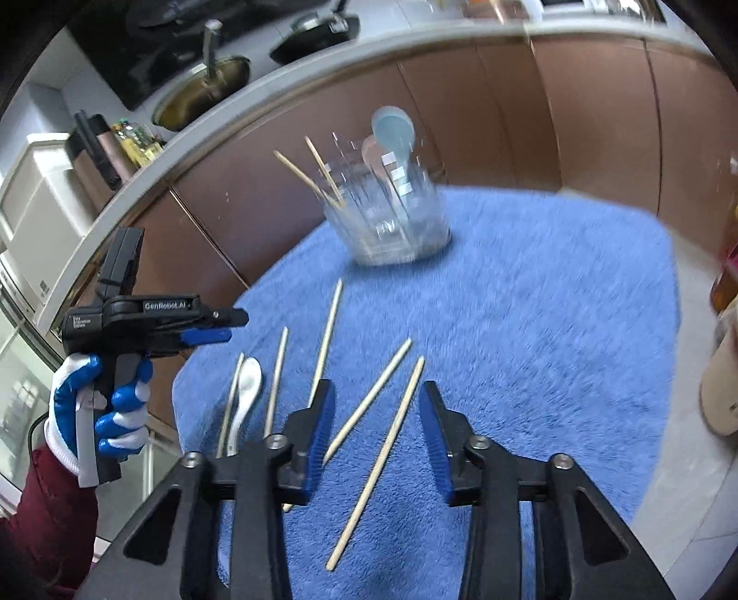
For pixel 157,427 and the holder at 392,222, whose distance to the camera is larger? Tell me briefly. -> Pixel 157,427 is farther.
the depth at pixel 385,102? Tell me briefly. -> Depth: 511 mm.
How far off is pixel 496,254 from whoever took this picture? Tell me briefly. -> The depth is 292 mm.
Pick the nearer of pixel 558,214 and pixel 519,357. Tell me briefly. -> Pixel 519,357, it seems.
